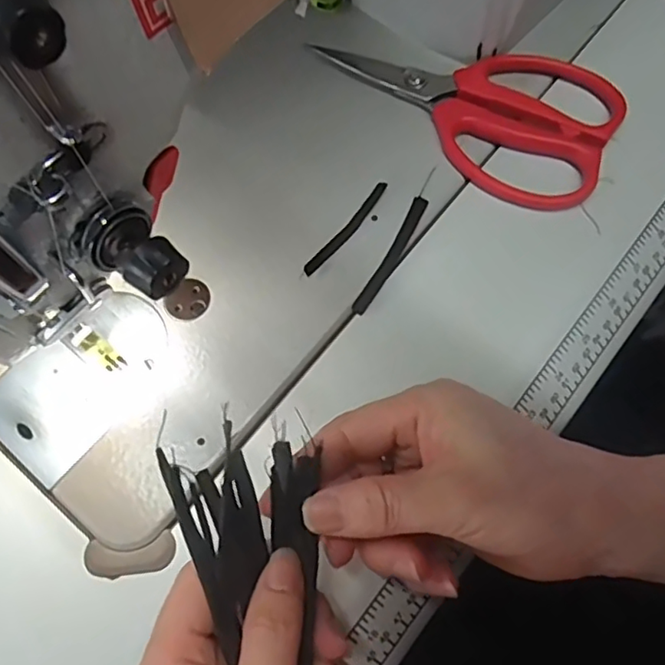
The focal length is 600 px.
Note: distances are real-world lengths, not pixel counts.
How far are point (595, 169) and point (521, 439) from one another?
6.88 inches

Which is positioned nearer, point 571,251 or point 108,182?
point 108,182

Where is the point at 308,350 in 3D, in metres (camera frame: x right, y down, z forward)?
(-0.012, 0.009, 0.302)

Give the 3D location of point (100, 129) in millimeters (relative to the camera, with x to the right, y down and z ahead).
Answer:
(-65, -57, 167)

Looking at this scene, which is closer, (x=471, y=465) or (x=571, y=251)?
(x=471, y=465)

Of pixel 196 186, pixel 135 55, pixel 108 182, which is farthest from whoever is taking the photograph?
pixel 196 186

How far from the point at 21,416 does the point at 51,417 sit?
0.015 m

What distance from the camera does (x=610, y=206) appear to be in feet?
1.057

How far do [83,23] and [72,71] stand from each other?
0.012 meters

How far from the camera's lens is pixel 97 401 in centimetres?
29.8

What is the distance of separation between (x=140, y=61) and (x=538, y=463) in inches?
7.06

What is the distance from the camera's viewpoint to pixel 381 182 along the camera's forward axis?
13.05 inches

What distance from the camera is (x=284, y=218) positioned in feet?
1.071

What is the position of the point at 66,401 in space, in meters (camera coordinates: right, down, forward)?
(-0.133, 0.035, 0.299)

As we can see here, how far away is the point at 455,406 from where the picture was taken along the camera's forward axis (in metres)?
0.227

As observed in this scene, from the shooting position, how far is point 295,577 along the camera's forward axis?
218 mm

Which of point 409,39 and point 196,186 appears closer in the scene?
point 196,186

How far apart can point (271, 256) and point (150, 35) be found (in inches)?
6.60

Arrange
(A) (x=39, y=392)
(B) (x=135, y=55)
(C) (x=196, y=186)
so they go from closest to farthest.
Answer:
1. (B) (x=135, y=55)
2. (A) (x=39, y=392)
3. (C) (x=196, y=186)

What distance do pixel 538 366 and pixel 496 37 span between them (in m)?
0.189

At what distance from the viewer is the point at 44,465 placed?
0.289m

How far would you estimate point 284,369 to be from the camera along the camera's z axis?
29.9cm

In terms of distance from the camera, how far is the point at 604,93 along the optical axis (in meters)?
0.341
